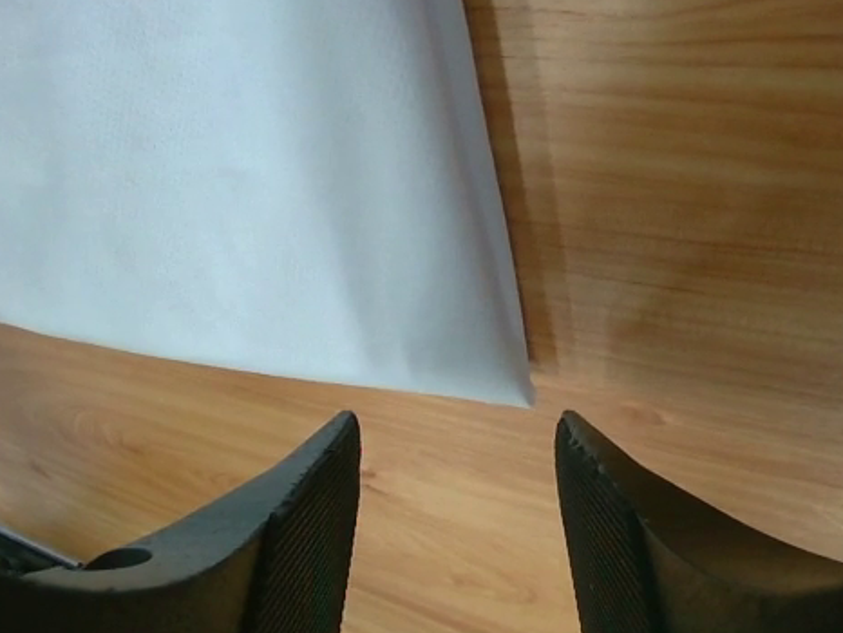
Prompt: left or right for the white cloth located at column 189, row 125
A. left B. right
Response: A.

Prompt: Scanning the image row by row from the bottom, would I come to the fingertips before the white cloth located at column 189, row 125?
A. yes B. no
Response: A.

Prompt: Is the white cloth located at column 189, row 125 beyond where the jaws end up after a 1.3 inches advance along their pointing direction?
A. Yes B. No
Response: A.

